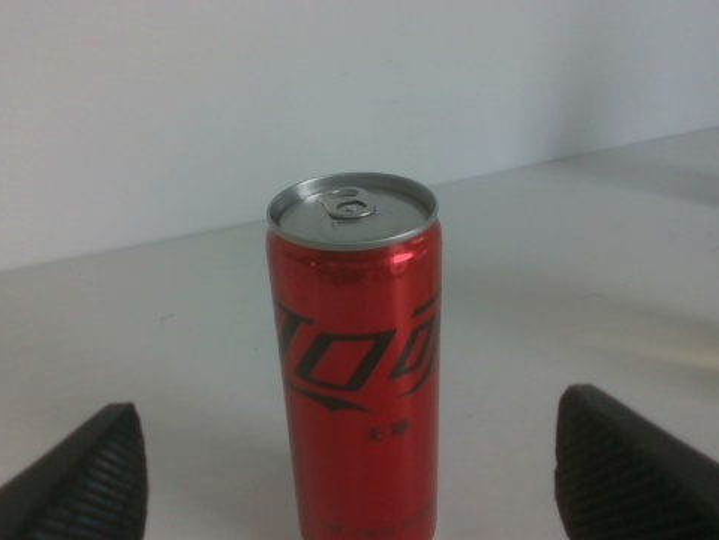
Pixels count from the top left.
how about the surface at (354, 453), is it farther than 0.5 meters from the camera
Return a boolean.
False
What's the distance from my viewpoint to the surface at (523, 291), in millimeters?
446
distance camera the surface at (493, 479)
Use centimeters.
30.6
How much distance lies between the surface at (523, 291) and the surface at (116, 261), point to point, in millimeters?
305
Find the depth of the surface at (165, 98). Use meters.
0.492
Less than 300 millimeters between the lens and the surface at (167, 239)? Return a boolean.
False
